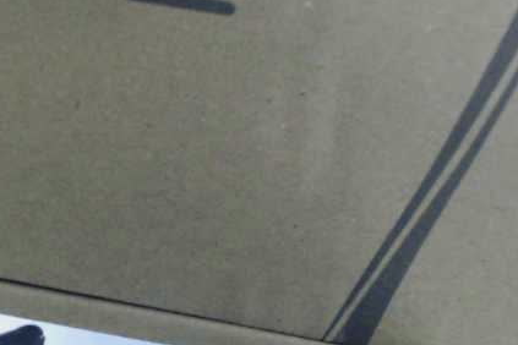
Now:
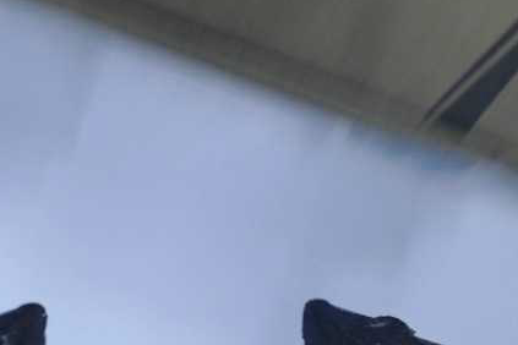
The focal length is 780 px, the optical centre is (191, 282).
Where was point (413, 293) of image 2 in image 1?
out of view
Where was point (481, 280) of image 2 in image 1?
out of view
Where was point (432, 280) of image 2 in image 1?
out of view
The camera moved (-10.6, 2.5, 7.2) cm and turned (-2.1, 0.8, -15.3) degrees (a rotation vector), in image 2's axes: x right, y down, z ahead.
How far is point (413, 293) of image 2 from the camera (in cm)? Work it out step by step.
Match in image 1: out of view, so can't triangulate
Estimated depth ≈ 23.1 cm
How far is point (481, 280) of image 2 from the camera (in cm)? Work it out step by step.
Match in image 1: out of view, so can't triangulate
Estimated depth ≈ 22.8 cm
